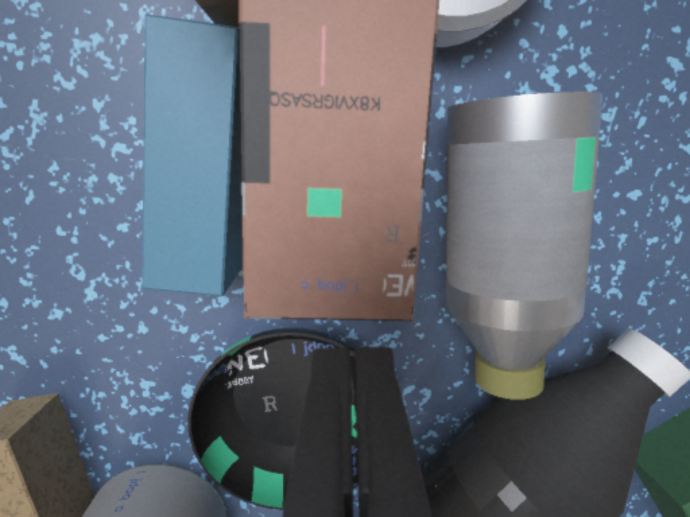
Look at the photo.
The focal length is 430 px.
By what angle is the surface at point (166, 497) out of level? 90 degrees.
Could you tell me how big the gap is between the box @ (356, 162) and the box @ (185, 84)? 12 millimeters.
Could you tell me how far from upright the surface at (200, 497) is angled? 0 degrees.
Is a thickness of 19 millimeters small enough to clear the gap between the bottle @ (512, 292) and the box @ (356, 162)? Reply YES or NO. YES.
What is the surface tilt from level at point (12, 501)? 0 degrees.
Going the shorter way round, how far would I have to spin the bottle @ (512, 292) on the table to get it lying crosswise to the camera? 87 degrees.
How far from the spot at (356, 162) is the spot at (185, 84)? 87 millimeters.
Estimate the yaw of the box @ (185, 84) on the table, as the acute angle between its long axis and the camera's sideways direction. 83 degrees.
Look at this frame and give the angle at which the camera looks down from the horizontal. 76 degrees.
